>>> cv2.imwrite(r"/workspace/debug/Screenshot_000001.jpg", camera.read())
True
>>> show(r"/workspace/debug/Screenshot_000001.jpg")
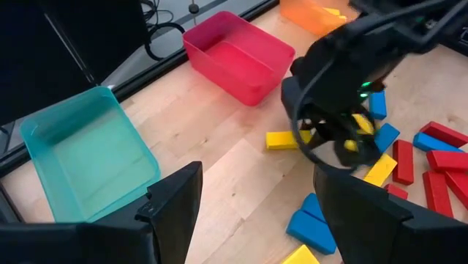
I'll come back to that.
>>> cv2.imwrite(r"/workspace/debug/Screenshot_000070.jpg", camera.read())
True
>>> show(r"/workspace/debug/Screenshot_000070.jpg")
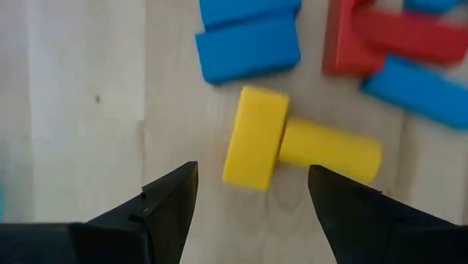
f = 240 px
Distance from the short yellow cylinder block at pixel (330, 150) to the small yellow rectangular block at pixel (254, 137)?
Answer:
47 millimeters
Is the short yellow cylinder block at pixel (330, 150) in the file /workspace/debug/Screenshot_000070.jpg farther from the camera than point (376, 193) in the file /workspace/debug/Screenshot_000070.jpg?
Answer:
yes
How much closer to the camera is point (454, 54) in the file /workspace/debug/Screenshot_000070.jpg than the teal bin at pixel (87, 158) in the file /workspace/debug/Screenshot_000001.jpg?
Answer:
219 millimeters
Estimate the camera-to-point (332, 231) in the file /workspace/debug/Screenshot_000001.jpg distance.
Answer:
90 millimeters
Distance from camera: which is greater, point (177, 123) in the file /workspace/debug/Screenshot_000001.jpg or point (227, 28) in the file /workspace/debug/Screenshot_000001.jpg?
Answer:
point (227, 28) in the file /workspace/debug/Screenshot_000001.jpg
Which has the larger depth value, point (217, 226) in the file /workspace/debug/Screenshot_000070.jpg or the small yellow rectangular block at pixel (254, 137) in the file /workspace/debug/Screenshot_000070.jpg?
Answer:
point (217, 226) in the file /workspace/debug/Screenshot_000070.jpg
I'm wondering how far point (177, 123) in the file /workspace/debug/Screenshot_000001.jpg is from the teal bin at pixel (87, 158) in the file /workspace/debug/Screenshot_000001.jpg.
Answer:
149 millimeters
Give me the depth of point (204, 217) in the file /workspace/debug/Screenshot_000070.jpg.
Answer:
180 millimeters
